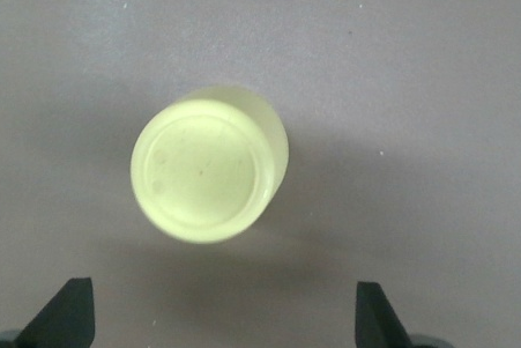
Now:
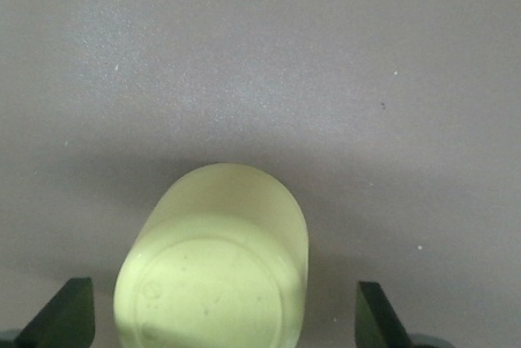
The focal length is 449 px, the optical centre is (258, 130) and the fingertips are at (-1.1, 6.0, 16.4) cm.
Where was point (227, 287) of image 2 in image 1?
[216, 153]
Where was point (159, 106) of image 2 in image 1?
[162, 39]
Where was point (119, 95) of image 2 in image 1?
[128, 29]
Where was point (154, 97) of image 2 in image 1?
[157, 31]
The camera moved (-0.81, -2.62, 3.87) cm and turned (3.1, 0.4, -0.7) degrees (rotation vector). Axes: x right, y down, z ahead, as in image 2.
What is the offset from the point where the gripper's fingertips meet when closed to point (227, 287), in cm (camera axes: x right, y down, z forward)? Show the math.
In image 1: (216, 153)
Lens distortion: small
With the camera's turn undone = (216, 153) rotated by (-3.1, -0.4, 0.7) degrees = (212, 177)
Parallax in y = 177 - 287 = -110 px
Pixels from centre = 177 - 130 = 47 px
Depth = (focal length × move down - pixels from centre × move ahead) / parallax = (449 × (-2.62) - 47 × 3.87) / (-110) = (-1176.38 - 181.89) / (-110) = -1358.27 / (-110) = 12.3 cm
Right of the camera = (x - centre x) × depth / focal length = (227 - 258) × 12.3 / 449 = -0.8 cm
Down from the camera = (y - centre y) × depth / focal length = (287 - 130) × 12.3 / 449 = 4.3 cm
From the fingertips = (right, down, depth) - fingertips = (-0.8, 4.3, 12.3) - (-1.1, 6.0, 16.4) = (0.3, -1.7, -4.1) cm
Between the fingers? no
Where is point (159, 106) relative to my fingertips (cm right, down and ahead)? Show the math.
In image 1: (162, 39)
Lens distortion: small
With the camera's turn undone = (162, 39) rotated by (-3.1, -0.4, 0.7) degrees = (161, 63)
Parallax in y = 63 - 106 = -43 px
Pixels from centre = 63 - 130 = -67 px
Depth = (focal length × move down - pixels from centre × move ahead) / parallax = (449 × (-2.62) - (-67) × 3.87) / (-43) = (-1176.38 - (-259.29)) / (-43) = -917.09 / (-43) = 21.3 cm
Right of the camera = (x - centre x) × depth / focal length = (159 - 258) × 21.3 / 449 = -4.7 cm
Down from the camera = (y - centre y) × depth / focal length = (106 - 130) × 21.3 / 449 = -1.1 cm
From the fingertips = (right, down, depth) - fingertips = (-4.7, -1.1, 21.3) - (-1.1, 6.0, 16.4) = (-3.6, -7.1, 4.9) cm
Between the fingers? no
